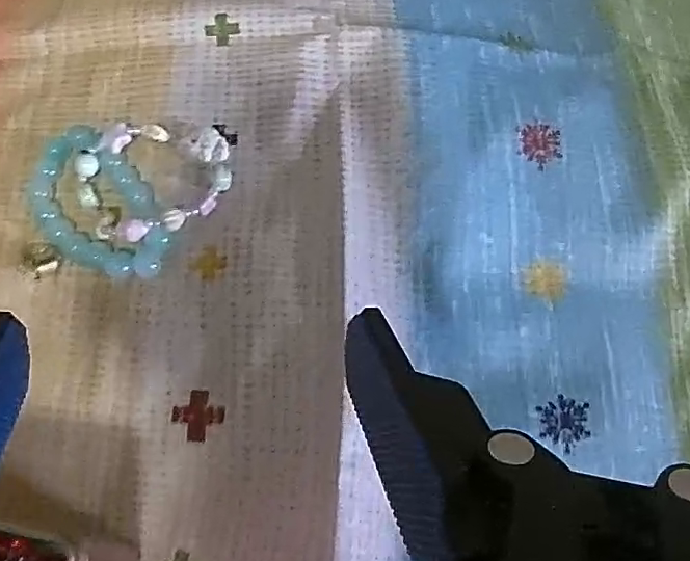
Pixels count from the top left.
| real distance the surface at (x=261, y=470) to the surface at (x=487, y=70) (inches) | 7.7 |
| closest to lens, the surface at (x=170, y=477) or the surface at (x=487, y=70) | surface at (x=170, y=477) |
| viewer distance to the surface at (x=250, y=501) (inches) | 8.3 |
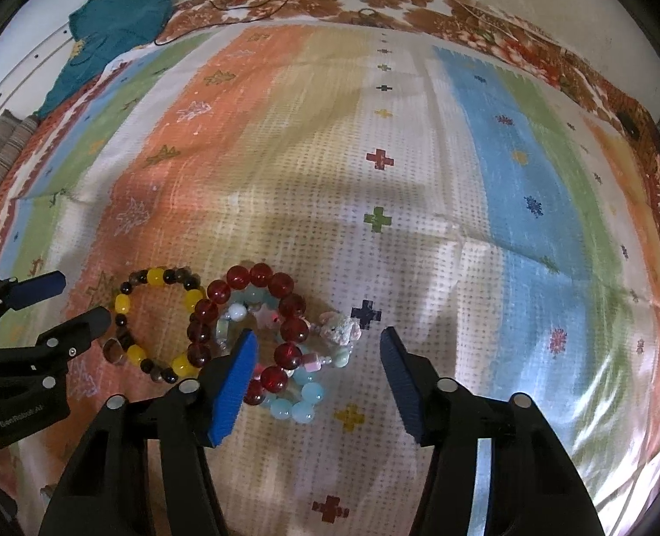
| real distance the surface at (x=325, y=365) to the surface at (x=323, y=64) (inches) | 12.1 |
| closest to lens, the surface at (x=482, y=281) or the surface at (x=182, y=77) | surface at (x=482, y=281) |
| viewer distance to the surface at (x=452, y=313) (inches) | 5.5 |
